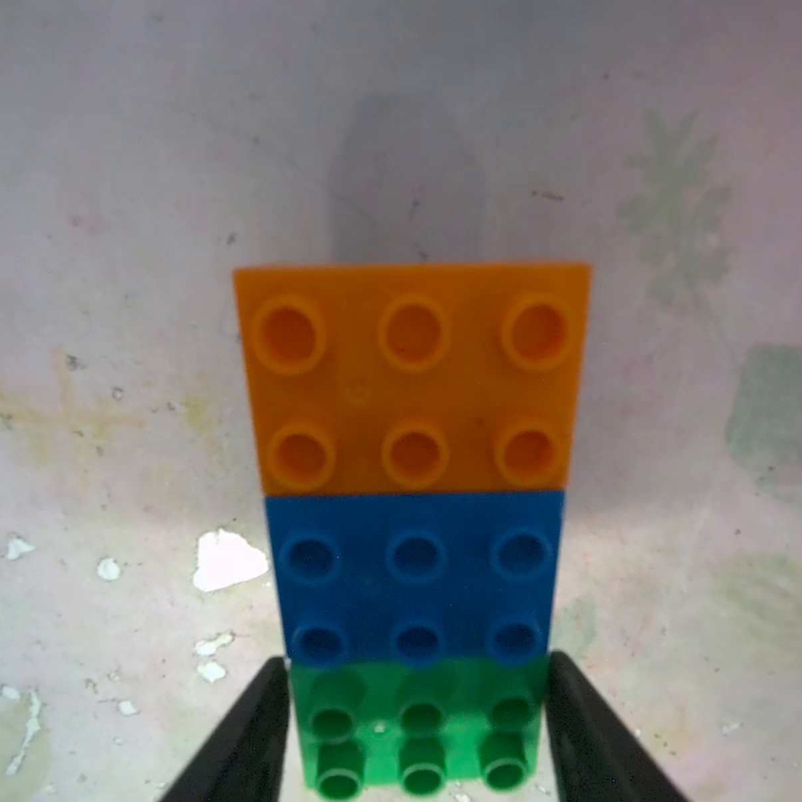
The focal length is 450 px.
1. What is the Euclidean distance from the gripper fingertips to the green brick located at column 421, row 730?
1.0 cm
